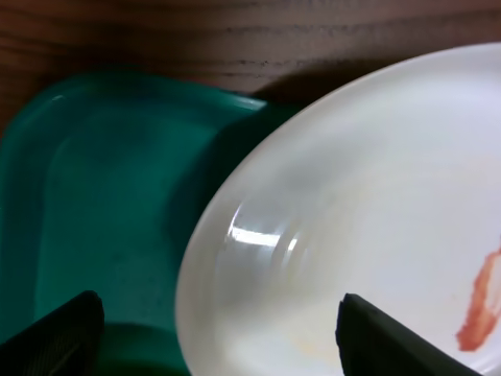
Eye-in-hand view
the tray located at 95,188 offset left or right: left 5.1 cm
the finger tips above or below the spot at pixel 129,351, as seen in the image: above
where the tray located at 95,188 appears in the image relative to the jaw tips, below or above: above
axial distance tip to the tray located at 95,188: 5.6 cm
